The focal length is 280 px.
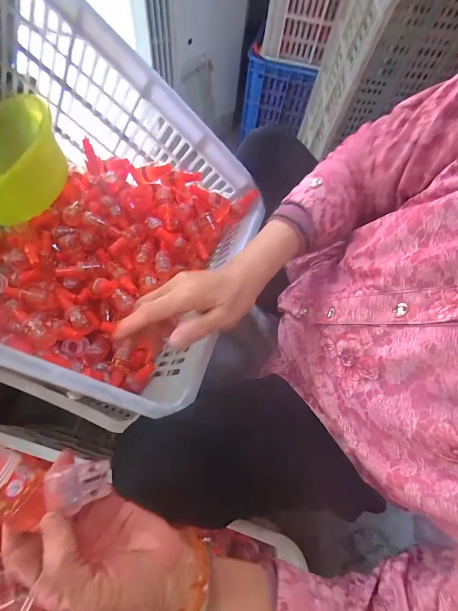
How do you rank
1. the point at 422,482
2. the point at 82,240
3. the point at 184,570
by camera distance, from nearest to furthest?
1. the point at 184,570
2. the point at 422,482
3. the point at 82,240

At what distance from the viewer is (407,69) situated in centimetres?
84.3

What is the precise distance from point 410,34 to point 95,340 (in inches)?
40.89

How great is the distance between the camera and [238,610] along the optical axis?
0.191 meters

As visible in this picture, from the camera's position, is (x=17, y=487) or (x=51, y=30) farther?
(x=51, y=30)

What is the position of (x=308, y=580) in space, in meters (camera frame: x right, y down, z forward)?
(0.065, 0.237, 0.228)

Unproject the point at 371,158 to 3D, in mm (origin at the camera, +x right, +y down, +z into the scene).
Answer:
(146, -151, 319)

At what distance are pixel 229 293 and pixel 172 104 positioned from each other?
1.118ft

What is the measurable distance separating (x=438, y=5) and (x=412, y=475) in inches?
39.65

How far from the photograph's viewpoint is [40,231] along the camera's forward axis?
468mm

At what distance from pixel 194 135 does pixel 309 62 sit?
718 millimetres

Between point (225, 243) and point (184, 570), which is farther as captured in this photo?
point (225, 243)

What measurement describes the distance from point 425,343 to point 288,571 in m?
0.221

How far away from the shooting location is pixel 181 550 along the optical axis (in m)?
0.195

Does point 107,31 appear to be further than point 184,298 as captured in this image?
Yes

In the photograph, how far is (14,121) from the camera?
0.483 m

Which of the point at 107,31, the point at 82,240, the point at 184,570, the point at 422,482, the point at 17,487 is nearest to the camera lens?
the point at 17,487

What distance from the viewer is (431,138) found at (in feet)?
0.852

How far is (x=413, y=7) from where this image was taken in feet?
2.413

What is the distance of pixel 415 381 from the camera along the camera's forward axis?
224 mm

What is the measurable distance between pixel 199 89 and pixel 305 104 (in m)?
0.438

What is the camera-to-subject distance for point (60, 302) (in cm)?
42.9

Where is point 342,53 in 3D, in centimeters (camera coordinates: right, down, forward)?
(24.7, -56.2, 70.1)
